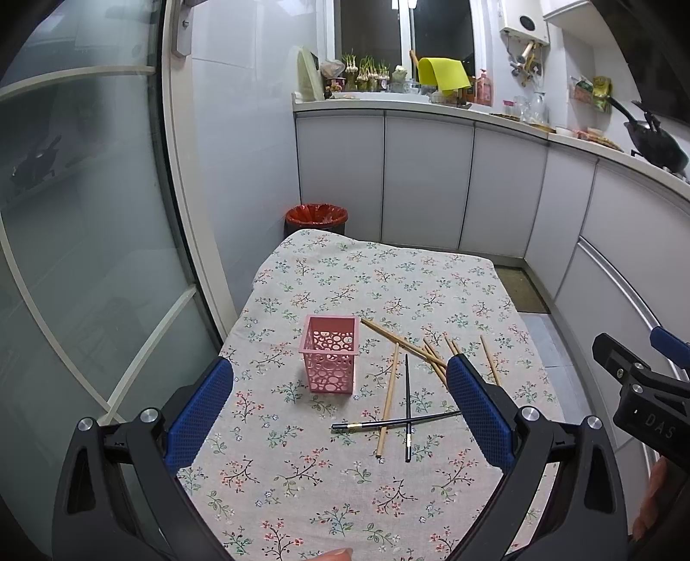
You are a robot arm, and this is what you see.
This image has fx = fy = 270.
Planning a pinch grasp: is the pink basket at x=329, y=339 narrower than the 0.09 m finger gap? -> yes
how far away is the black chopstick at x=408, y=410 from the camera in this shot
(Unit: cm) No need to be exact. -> The black chopstick at x=408, y=410 appears at a camera distance of 35 cm.
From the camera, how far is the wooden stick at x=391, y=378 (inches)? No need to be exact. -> The distance from the camera to the wooden stick at x=391, y=378 is 16 in.
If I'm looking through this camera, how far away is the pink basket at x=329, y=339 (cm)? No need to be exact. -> The distance between the lens and the pink basket at x=329, y=339 is 40 cm.
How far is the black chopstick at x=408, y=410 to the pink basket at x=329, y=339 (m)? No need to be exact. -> The Euclidean distance from the black chopstick at x=408, y=410 to the pink basket at x=329, y=339 measures 0.16 m.
